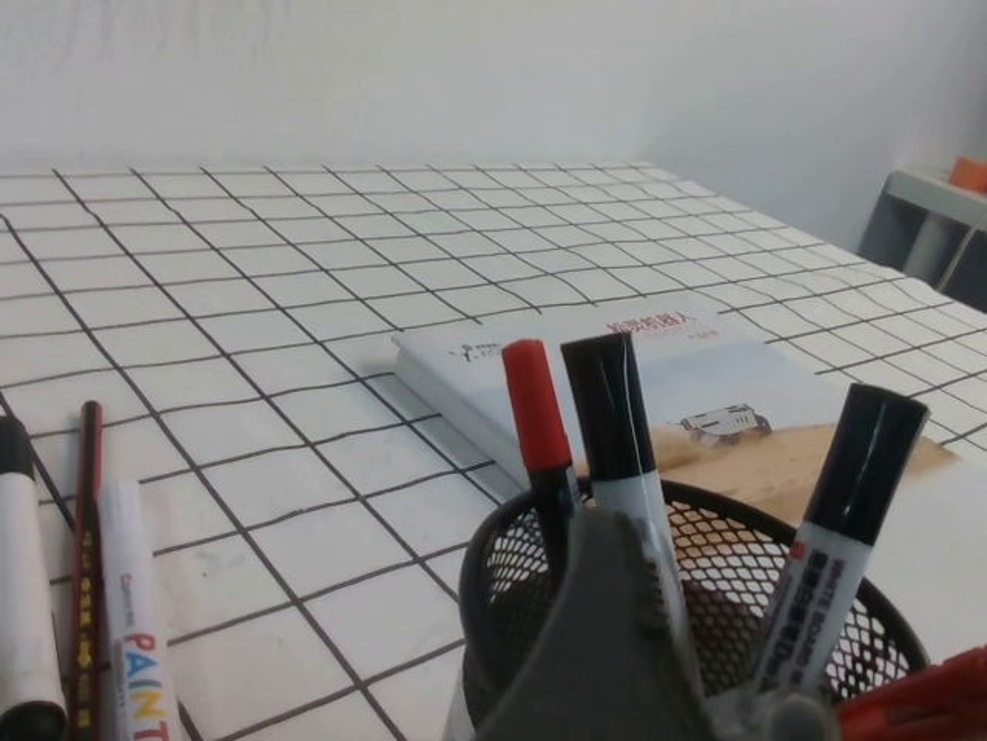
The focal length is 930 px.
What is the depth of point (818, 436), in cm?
43.6
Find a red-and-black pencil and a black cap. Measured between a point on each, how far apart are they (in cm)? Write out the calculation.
Red-and-black pencil: at (87, 579), depth ≈ 27.9 cm
Black cap: at (879, 428), depth ≈ 18.4 cm
Difference across the image ≈ 20.1 cm
Depth difference = 27.9 - 18.4 = 9.5 cm
Total distance = √(difference across the image² + depth difference²) = √(20.1² + 9.5²) = 22.2 cm
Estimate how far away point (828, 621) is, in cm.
18.4
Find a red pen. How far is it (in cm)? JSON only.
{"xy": [546, 454], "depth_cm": 18.8}
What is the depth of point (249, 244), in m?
0.55
